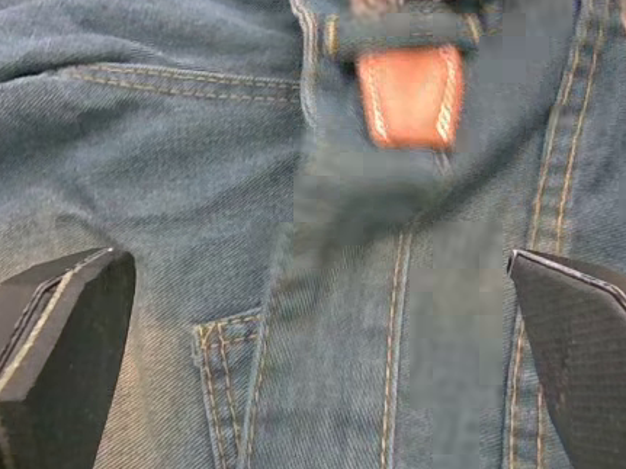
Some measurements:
Operator: Give me the range from the camera to the surface at (433, 103).
Robot: approximately 7 inches
Operator: Give me the range from the camera to the surface at (394, 208).
Robot: approximately 7 inches
Operator: Give me the range from the camera to the surface at (89, 350).
Robot: approximately 3 inches
